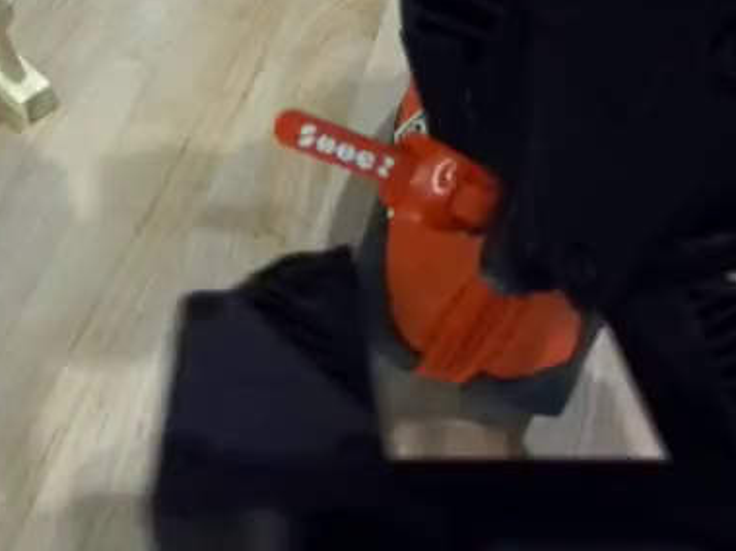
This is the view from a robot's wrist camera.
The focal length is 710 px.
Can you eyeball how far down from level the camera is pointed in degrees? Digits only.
65
